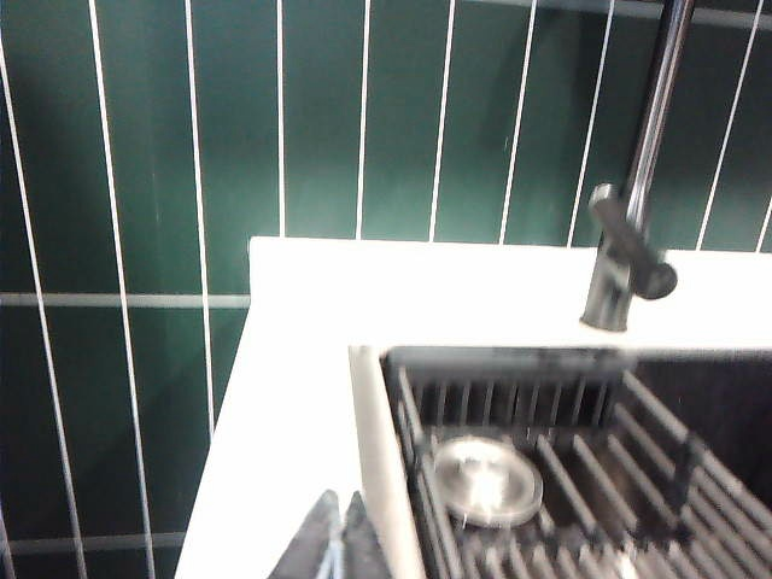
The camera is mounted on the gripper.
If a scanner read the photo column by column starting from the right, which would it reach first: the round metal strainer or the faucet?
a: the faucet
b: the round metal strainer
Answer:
a
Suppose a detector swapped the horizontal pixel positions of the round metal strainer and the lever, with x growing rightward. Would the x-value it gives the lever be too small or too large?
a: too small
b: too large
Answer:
a
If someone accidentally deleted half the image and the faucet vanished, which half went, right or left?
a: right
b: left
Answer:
a
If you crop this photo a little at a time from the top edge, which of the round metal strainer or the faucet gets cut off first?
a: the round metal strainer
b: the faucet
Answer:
b
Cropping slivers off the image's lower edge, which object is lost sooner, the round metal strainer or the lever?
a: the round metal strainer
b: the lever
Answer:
a
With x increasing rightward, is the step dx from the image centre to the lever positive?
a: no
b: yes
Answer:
b
